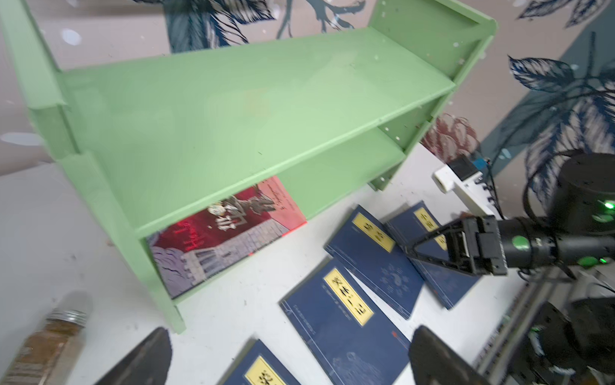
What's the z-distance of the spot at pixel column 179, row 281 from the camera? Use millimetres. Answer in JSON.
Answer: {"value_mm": 282}
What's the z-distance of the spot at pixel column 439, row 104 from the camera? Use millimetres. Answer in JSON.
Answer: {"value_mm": 461}
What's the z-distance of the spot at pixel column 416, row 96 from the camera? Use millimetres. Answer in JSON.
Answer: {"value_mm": 369}
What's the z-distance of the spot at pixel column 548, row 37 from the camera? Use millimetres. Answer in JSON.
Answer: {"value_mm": 574}
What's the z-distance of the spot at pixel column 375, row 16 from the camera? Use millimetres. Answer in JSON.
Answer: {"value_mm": 487}
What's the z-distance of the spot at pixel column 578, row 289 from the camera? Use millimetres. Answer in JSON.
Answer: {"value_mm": 609}
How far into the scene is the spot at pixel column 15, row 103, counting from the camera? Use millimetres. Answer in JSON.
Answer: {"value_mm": 391}
